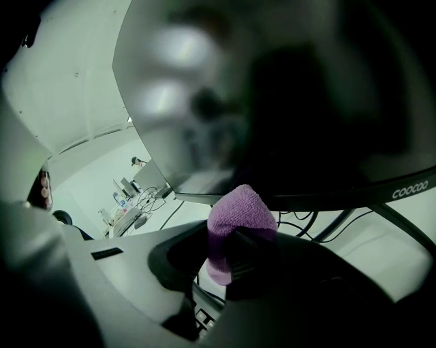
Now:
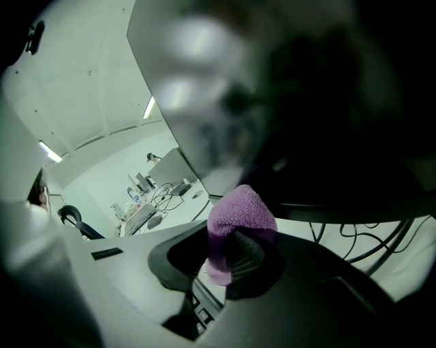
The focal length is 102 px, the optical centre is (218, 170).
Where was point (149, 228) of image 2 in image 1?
[136, 228]
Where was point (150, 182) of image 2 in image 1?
[135, 187]
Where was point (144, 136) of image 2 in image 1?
[129, 139]
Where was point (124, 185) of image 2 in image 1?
[109, 190]
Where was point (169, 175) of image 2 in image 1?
[153, 179]
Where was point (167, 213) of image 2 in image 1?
[151, 213]
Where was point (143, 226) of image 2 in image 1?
[130, 227]
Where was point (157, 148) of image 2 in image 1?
[142, 152]
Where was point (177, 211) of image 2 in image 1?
[160, 211]
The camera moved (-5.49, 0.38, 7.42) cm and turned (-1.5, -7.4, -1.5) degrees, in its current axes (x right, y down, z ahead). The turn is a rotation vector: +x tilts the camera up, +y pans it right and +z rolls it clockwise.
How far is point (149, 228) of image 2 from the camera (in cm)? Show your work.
In image 1: (136, 228)
Lens distortion: too large to triangulate
Depth ≈ 41.4 cm
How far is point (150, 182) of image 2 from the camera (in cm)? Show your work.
In image 1: (135, 187)
Lens distortion: too large to triangulate
Depth ≈ 140.7 cm
